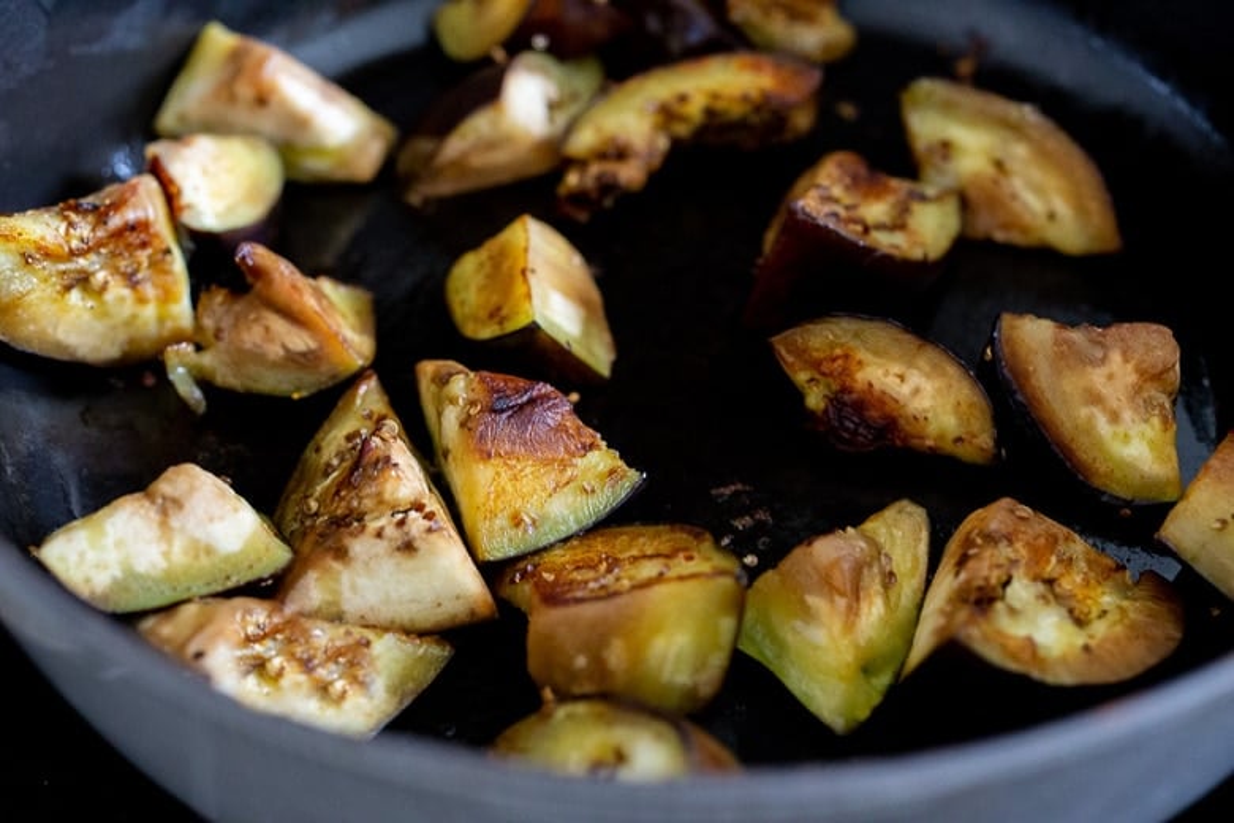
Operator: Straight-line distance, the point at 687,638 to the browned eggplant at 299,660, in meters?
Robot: That's roughly 0.053 meters.
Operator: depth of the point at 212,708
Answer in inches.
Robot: Close to 10.1 inches.
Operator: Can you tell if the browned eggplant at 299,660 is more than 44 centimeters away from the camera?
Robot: nope
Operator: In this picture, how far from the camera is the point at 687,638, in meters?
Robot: 0.302 meters from the camera.
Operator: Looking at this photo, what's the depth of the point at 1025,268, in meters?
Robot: It's 0.388 meters away.
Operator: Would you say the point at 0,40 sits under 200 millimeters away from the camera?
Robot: nope
